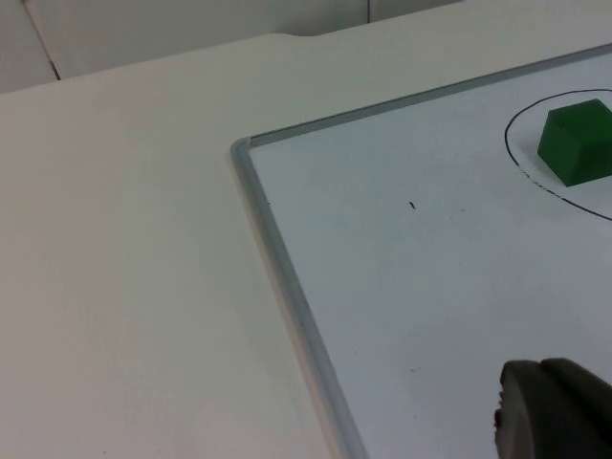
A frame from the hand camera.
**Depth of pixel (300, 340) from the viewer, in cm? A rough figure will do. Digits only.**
44

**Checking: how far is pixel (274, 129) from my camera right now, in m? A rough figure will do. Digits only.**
0.61

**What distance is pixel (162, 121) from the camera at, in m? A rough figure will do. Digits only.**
0.63

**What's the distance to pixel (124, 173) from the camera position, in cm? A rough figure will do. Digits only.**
58

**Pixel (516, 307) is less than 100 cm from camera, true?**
yes

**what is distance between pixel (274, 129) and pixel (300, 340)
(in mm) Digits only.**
259

